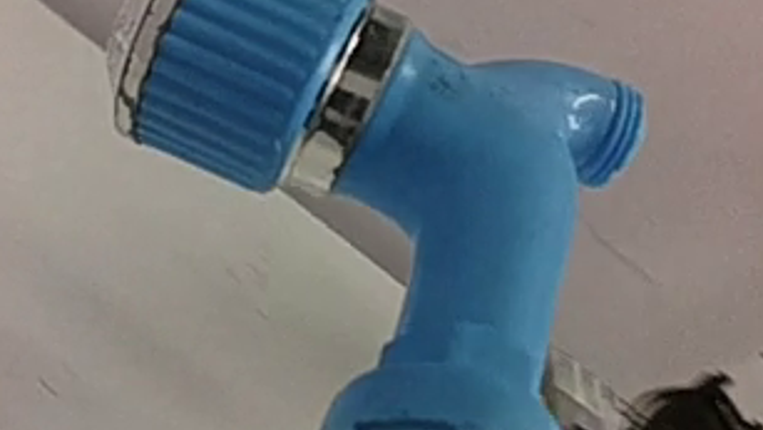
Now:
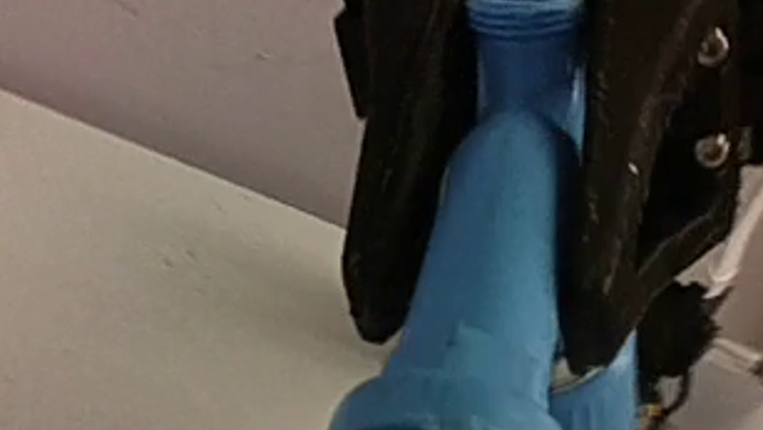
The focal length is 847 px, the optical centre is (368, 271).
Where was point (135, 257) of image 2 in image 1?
[205, 261]
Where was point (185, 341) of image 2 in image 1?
[245, 368]
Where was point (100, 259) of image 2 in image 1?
[170, 255]
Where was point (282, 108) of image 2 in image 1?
hidden
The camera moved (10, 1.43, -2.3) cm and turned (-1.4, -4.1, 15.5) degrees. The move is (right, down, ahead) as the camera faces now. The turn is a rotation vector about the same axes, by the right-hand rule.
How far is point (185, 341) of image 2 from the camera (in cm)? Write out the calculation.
In image 1: (245, 368)
Lens distortion: small
Without the rotation = (245, 368) rotated by (1.4, 4.1, -15.5) degrees = (333, 368)
Shift in x = 333 − 185 = 148 px
Pixels from centre = 333 − 368 = -35 px
Depth = (focal length × move right − pixels from centre × move ahead) / shift = (847 × 10 − (-35) × (-2.3)) / 148 = (8470 − 80.5) / 148 = 8389.5 / 148 = 56.7 cm
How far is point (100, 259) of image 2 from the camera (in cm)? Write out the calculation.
In image 1: (170, 255)
Lens distortion: too large to triangulate
Estimated depth ≈ 58.8 cm
